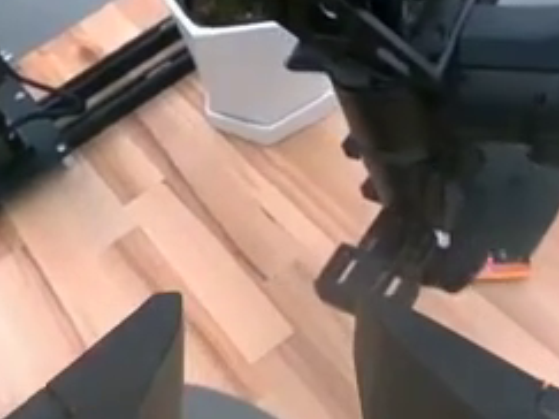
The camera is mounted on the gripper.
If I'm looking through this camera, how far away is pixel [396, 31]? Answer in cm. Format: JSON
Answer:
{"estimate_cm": 33.4}
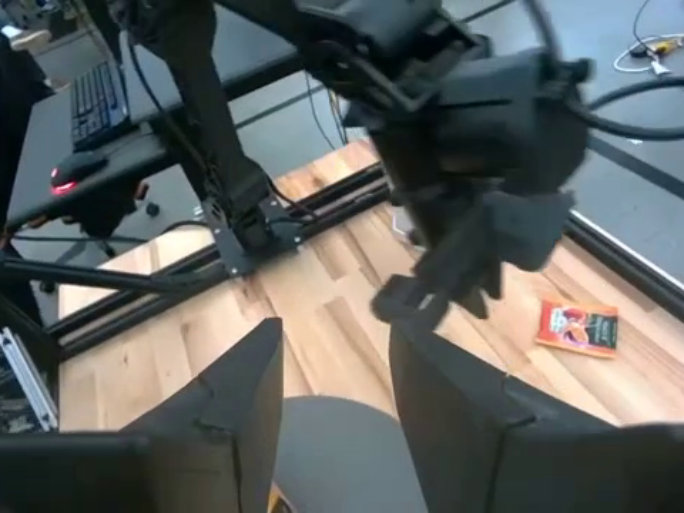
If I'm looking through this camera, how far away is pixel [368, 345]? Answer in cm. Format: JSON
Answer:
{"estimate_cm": 58.4}
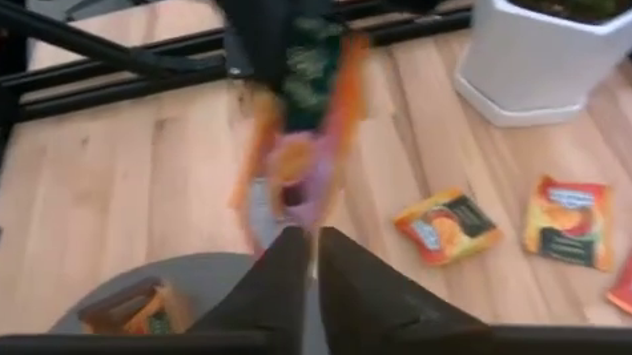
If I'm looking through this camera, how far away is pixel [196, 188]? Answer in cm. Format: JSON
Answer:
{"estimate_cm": 45.2}
